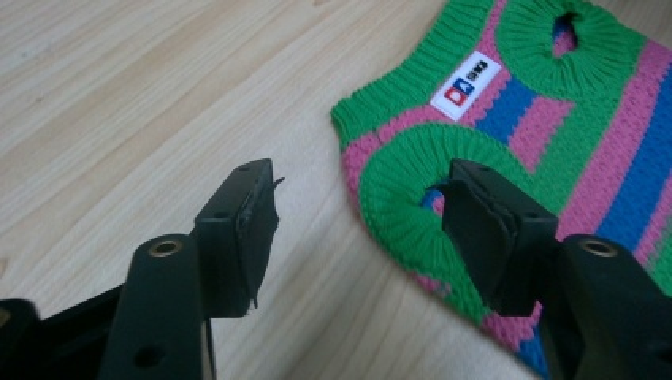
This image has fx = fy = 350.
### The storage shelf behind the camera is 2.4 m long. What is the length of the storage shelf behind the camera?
The storage shelf behind the camera is 2.4 m long.

### Work out how far pixel column 485, row 342 is from the sweater at column 555, row 119. Give it in meters. Reply in plain English.
approx 0.098 m

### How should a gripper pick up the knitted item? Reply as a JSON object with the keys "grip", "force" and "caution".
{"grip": "pinch a fold of the fabric between the jaws", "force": "gentle", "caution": "avoid snagging or pulling the knitted loops"}

### What's the camera depth reading for pixel column 200, row 83, in meters? Reply in plain English.
Around 0.157 m.

### How far is pixel column 111, row 48 away from pixel column 105, row 38, in meters? Reply in plain English.
About 0.008 m, straight-line.

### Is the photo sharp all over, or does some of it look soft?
Some of it looks a little soft, especially towards the edges of the frame.

### What's the depth of pixel column 333, row 219 in this frame, in meters? Reply in plain English.
About 0.132 m from the camera.

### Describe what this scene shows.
A striped knitted garment lies on a pale surface with a wood-grain pattern. The black jaws of a gripper are open in the foreground, with the right one overlapping the view of the garment.

